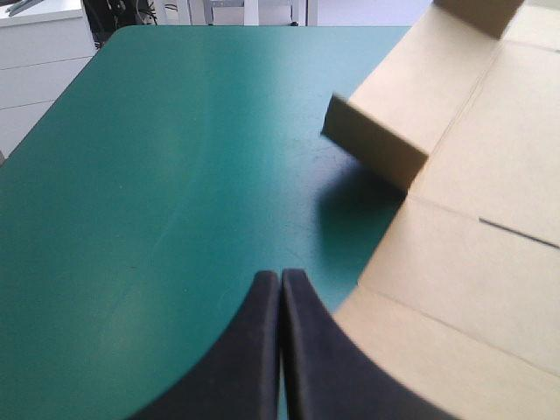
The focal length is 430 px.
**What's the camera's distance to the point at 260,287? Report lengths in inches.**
4.1 inches

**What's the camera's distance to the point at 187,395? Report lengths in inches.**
2.5 inches

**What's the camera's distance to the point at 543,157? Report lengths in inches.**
17.4 inches

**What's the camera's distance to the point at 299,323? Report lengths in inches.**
3.5 inches

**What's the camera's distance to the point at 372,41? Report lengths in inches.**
26.5 inches

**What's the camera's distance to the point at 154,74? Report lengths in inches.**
23.5 inches

